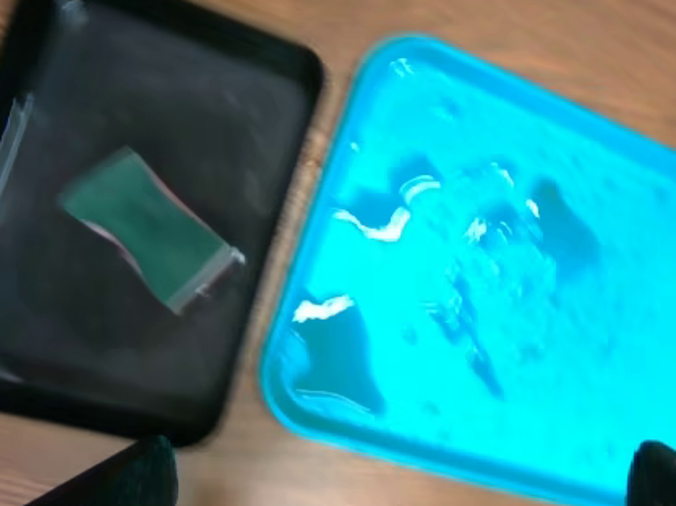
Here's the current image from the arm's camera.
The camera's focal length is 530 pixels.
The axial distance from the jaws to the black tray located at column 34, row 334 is 0.211m.
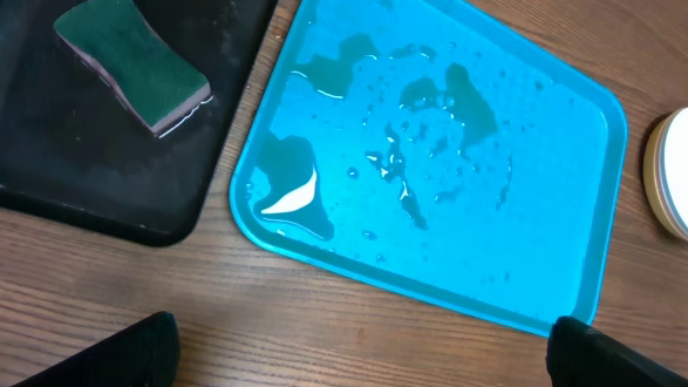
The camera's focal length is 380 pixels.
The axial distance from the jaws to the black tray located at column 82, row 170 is 0.185m.
